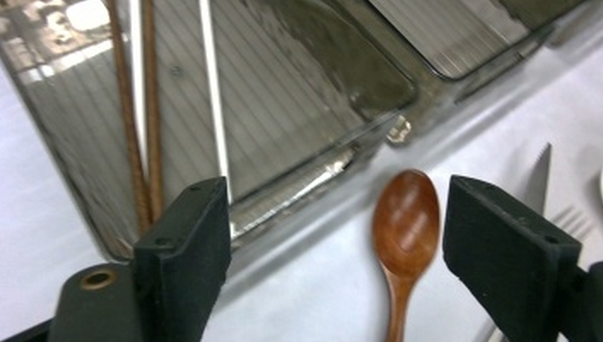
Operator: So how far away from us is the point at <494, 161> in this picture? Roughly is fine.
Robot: 26 cm or so.
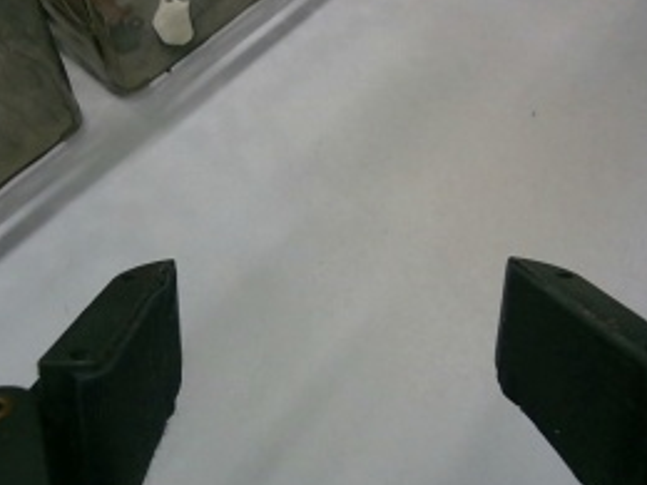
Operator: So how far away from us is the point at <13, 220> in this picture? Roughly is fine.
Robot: 20 cm or so.
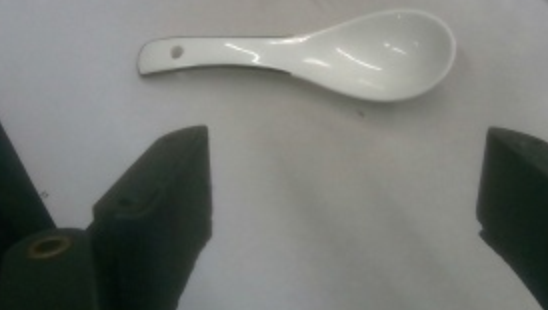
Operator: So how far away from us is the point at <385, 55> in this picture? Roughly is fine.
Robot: 19 cm or so.
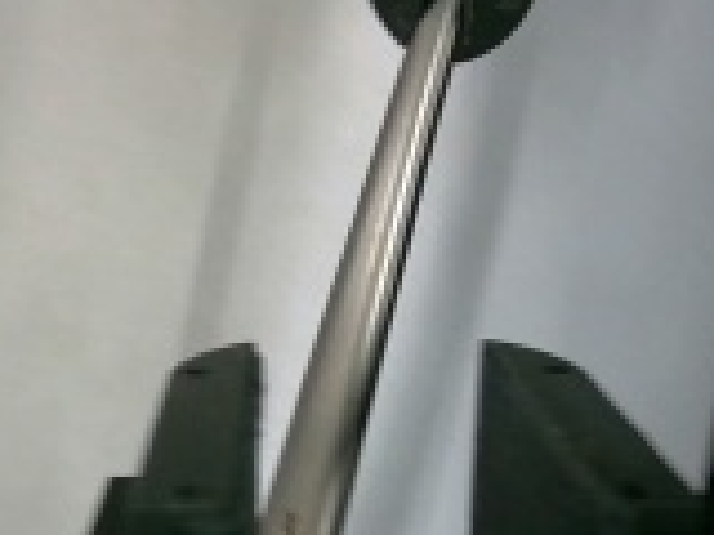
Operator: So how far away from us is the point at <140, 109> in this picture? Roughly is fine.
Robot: 18 cm or so.
